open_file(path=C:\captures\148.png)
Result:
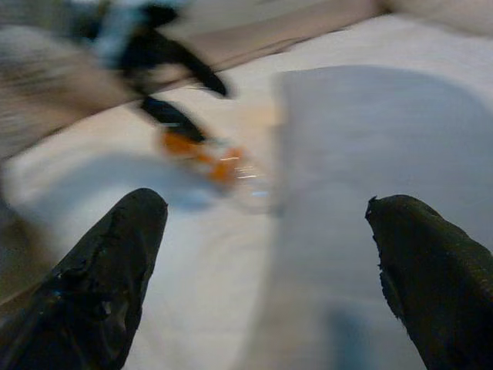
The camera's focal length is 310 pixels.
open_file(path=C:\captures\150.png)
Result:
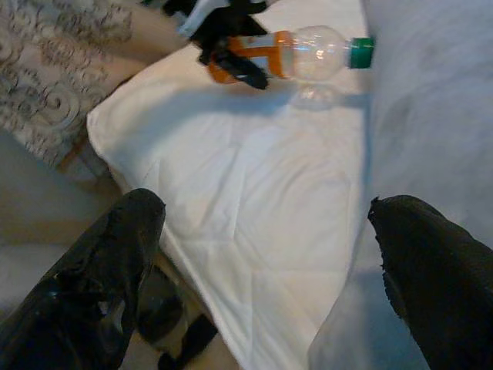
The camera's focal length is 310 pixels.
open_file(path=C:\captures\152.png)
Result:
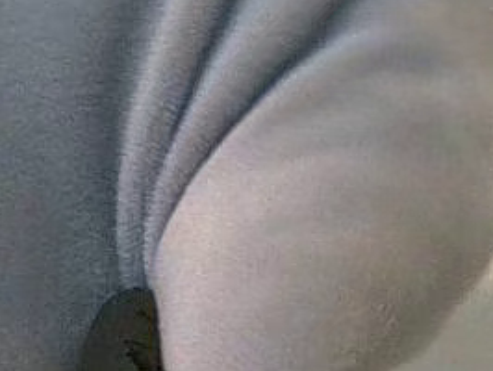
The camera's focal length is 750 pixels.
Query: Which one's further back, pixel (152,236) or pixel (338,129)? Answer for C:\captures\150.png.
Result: pixel (338,129)
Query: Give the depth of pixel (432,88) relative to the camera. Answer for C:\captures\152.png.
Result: ~10.1 cm
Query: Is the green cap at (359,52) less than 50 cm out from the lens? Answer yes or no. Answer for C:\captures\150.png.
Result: yes
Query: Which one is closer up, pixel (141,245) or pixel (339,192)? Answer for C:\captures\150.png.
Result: pixel (141,245)
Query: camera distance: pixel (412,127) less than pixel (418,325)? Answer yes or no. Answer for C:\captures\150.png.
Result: no
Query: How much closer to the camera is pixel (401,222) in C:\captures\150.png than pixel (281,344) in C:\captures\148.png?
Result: 7.7 cm
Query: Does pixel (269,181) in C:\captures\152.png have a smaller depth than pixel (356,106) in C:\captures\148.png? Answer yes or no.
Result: yes
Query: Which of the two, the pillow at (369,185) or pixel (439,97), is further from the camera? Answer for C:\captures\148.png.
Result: pixel (439,97)
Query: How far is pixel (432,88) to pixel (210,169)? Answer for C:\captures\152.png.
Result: ~3.2 cm
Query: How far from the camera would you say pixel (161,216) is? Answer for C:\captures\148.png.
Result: ~9.8 cm
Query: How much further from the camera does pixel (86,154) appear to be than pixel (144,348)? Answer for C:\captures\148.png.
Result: ~13.9 cm
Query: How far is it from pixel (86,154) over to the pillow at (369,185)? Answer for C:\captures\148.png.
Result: ~37.4 cm
